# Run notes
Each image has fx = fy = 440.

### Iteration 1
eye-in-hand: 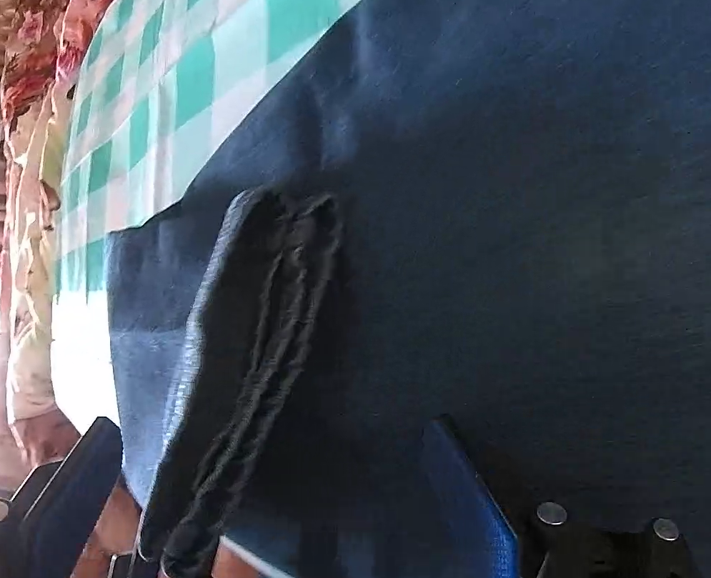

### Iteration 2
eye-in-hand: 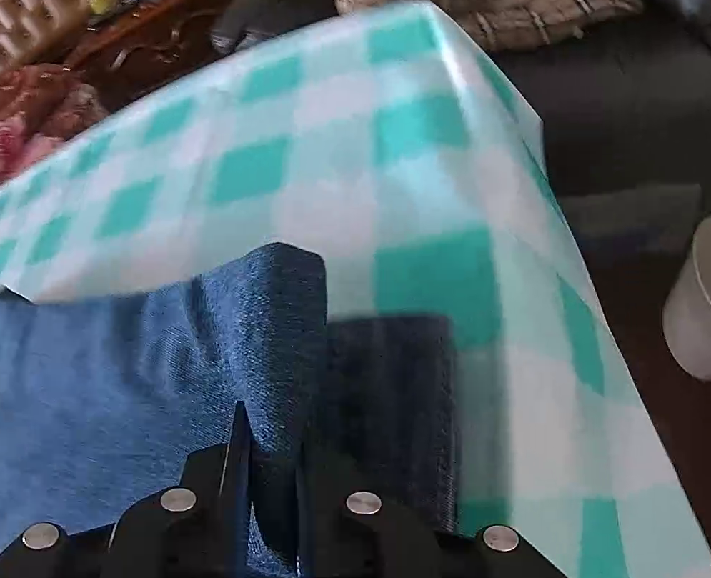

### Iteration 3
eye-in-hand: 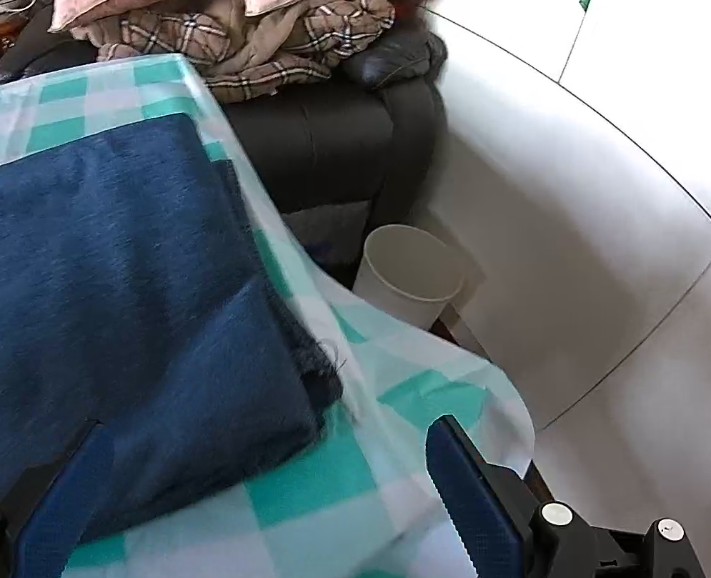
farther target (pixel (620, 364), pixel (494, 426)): pixel (620, 364)
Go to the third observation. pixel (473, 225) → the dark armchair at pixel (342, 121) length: 14.8 in
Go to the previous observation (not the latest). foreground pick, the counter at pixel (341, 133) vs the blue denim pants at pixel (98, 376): the blue denim pants
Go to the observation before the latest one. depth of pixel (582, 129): 19.3 in
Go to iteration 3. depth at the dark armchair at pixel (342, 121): 31.2 in
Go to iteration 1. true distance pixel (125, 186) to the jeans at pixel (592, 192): 15.2 in
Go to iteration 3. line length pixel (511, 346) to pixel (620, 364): 10.8 in
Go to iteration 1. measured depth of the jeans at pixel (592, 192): 4.2 in
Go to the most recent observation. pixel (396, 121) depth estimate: 33.6 in
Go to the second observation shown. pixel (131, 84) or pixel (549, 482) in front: pixel (549, 482)
